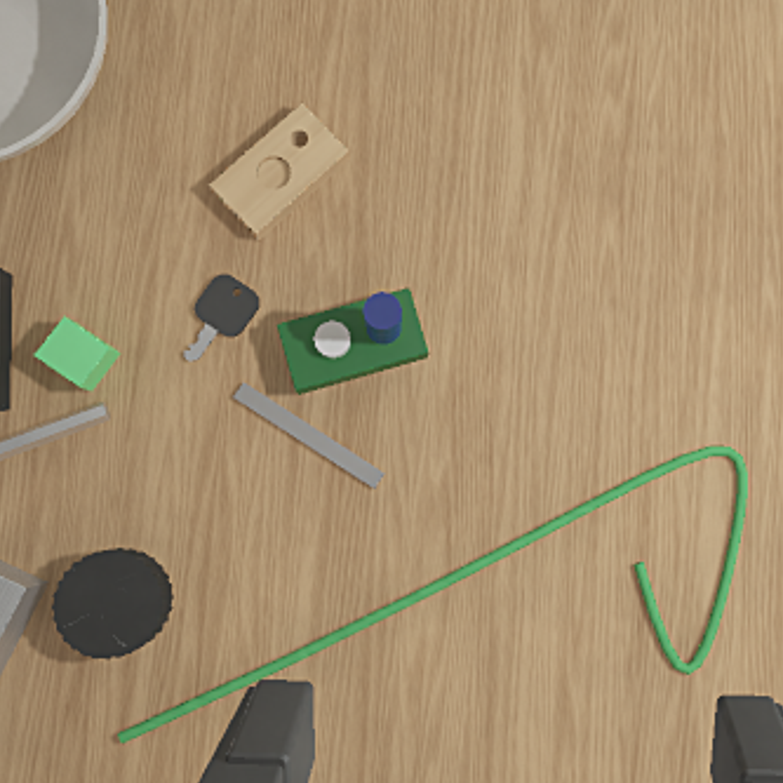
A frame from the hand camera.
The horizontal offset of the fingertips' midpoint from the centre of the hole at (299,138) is 216 millimetres.
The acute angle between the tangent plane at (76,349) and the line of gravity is 90 degrees.
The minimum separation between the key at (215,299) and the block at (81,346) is 30 millimetres.
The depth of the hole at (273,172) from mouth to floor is 4 millimetres.
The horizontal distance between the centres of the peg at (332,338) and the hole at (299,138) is 101 millimetres.
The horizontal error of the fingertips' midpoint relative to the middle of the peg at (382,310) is 116 millimetres.
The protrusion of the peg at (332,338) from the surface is 7 millimetres.
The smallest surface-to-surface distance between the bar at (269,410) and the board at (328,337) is 9 millimetres.
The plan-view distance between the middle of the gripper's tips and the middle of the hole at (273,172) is 204 millimetres.
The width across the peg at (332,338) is 16 millimetres.
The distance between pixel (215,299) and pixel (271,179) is 64 millimetres.
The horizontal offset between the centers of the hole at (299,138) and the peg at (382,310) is 101 millimetres.
